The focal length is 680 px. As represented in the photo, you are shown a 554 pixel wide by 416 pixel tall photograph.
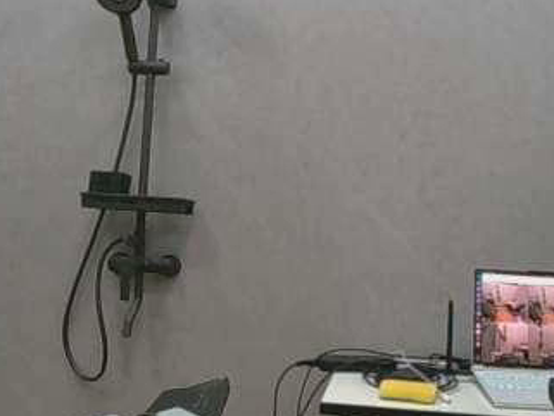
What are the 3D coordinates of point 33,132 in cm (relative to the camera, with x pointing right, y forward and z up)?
(-66.8, 197.5, 20.8)

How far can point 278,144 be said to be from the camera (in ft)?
6.059

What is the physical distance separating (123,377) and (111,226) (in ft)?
1.363

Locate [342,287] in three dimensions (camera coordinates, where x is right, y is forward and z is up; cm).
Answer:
(17.9, 180.1, -21.4)

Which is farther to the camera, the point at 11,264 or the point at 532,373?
the point at 11,264

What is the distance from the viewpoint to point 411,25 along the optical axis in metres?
1.791

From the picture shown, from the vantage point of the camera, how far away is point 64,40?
1968 millimetres

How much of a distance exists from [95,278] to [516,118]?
4.003 feet

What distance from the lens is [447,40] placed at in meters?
1.772

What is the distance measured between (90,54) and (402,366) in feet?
3.939

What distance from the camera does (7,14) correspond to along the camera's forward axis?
2003 millimetres

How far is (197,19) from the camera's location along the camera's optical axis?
190.0 cm

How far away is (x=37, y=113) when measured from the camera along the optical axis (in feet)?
6.483

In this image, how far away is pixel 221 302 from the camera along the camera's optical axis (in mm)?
1860

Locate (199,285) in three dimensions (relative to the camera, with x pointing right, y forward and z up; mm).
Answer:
(-206, 1873, -214)

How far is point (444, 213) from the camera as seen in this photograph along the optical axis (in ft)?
5.767

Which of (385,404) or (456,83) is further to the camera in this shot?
(456,83)

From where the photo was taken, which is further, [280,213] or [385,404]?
[280,213]

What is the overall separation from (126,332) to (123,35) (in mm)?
770

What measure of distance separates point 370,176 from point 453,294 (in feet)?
1.253

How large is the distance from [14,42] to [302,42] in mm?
812
